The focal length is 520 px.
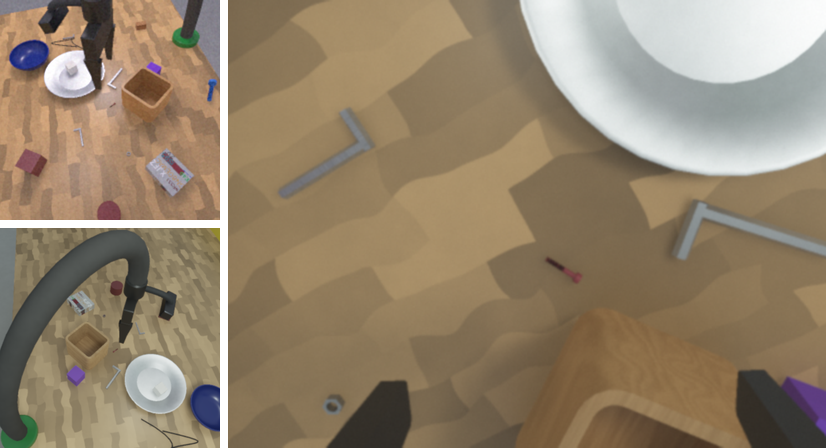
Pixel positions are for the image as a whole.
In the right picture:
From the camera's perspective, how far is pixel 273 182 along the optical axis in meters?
0.273

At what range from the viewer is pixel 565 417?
0.220m

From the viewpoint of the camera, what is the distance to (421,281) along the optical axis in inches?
11.08

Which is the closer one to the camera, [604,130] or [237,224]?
[604,130]

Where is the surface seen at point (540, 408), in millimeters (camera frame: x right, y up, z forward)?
(7, -98, 275)

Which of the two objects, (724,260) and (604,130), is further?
(724,260)

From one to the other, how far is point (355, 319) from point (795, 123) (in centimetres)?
24.4

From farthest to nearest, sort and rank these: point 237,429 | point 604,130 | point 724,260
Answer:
point 237,429 > point 724,260 > point 604,130

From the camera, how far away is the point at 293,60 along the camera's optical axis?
25.7cm

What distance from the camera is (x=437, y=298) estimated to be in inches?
11.15

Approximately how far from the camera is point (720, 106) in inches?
9.41

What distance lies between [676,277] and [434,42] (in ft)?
0.554

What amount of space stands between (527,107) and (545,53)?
0.034 metres

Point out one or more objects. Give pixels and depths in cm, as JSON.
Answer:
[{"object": "nut", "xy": [333, 408], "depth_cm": 30.2}, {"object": "hex key", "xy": [745, 227], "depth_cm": 25.4}, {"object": "bolt", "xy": [565, 270], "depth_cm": 27.0}]

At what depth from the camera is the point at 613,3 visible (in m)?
0.235

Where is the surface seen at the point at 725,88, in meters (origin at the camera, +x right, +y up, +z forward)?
(0.094, 0.064, 0.240)

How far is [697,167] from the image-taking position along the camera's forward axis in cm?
23.3

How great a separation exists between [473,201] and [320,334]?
114 mm
